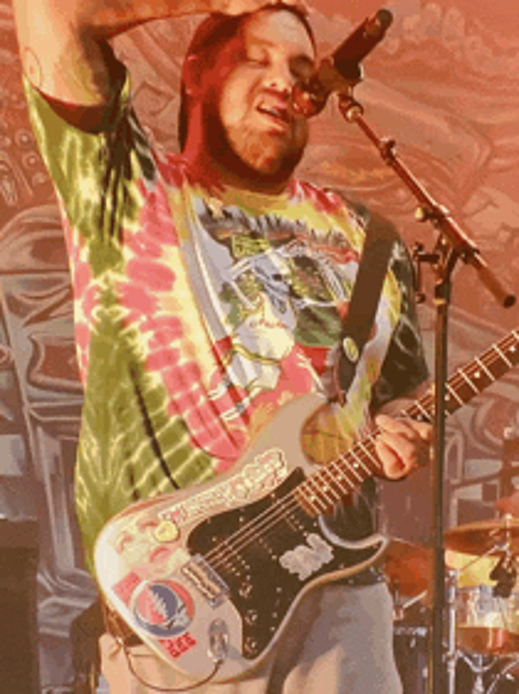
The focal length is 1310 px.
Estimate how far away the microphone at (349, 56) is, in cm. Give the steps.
Opposite edges: (297, 107), (393, 19)
Actual span parallel to the image plane ≈ 24.2 cm
Span in pixels = √((393 − 297)² + (107 − 19)²) = 130 px
Depth = focal length × actual span ÷ span in pixels = 1310 × 24.2 ÷ 130 = 243.9 cm
